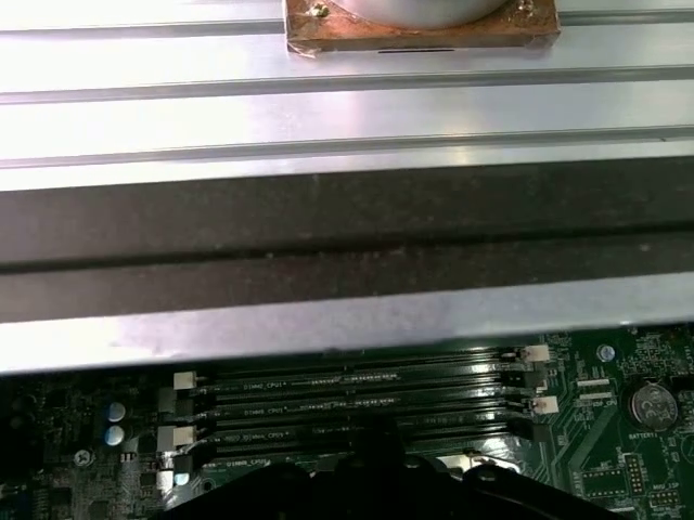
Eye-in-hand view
camera-to-spot at (544,361) distance - 191 millimetres
the spot at (125,430) observed depth - 174 millimetres
true distance the spot at (537,42) to the spot at (23,111) - 292 millimetres
distance from camera to the spot at (342,368) - 186 millimetres
the spot at (670,437) depth estimate - 188 millimetres
line length the spot at (225,114) to the spot at (125,430) - 165 millimetres
depth reading for the spot at (225,114) - 236 millimetres
